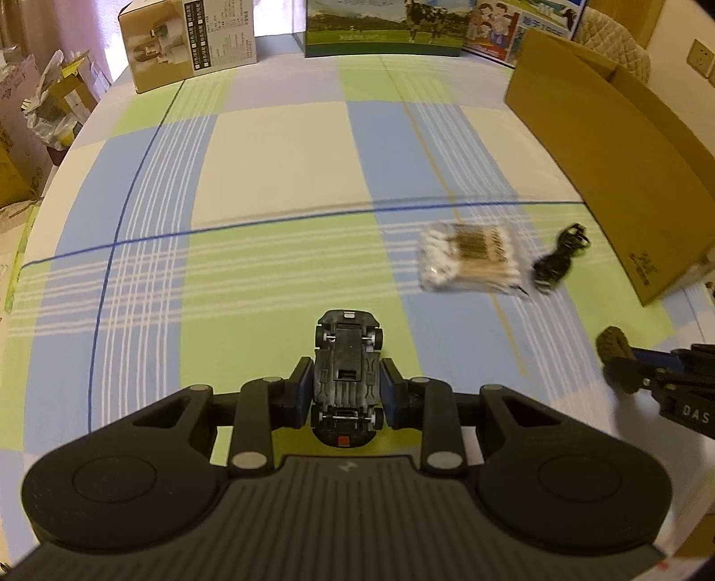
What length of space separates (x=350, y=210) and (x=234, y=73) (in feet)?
1.005

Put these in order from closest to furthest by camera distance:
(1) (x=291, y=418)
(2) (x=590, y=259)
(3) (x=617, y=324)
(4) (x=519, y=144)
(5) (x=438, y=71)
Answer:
(1) (x=291, y=418), (3) (x=617, y=324), (2) (x=590, y=259), (4) (x=519, y=144), (5) (x=438, y=71)

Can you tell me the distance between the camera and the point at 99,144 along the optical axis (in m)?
0.293

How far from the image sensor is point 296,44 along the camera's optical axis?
435 millimetres

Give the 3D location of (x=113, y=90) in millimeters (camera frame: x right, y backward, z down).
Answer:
(-371, -360, -308)

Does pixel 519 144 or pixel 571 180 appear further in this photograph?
pixel 519 144

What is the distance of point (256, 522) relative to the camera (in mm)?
42

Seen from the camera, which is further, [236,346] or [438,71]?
[438,71]

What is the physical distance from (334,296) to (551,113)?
0.342 meters

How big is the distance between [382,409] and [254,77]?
422 mm

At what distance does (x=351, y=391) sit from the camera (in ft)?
0.470

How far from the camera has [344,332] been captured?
0.520 feet

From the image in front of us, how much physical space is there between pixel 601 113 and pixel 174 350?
0.426m

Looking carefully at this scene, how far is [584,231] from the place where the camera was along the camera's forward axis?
0.819ft

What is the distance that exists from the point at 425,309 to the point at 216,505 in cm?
18.9

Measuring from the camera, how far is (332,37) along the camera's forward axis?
0.386m

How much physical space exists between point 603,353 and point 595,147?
0.213m

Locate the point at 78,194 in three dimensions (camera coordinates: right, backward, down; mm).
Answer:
(-280, -252, -94)

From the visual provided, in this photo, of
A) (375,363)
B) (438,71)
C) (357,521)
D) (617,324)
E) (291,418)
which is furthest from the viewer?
(438,71)

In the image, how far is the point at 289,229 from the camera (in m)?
0.244

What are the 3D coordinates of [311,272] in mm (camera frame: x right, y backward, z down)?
(-25, -226, -8)

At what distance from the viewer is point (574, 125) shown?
0.901 feet

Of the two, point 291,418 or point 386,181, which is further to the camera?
point 386,181
